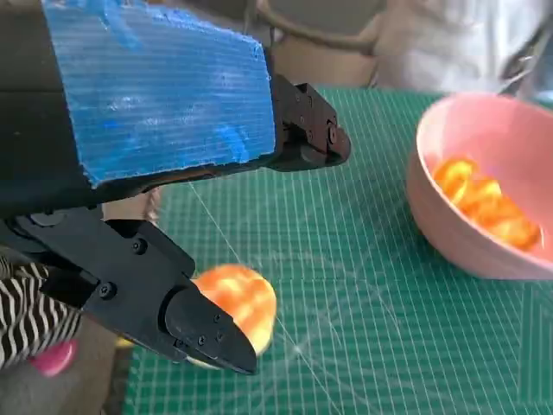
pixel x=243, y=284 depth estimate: 24 cm
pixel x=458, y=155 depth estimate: 36 cm
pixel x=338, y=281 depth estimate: 30 cm
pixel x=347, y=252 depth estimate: 32 cm
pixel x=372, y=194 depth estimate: 36 cm
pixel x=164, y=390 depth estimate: 23 cm
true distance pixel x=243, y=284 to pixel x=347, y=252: 12 cm
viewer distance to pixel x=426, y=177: 26 cm
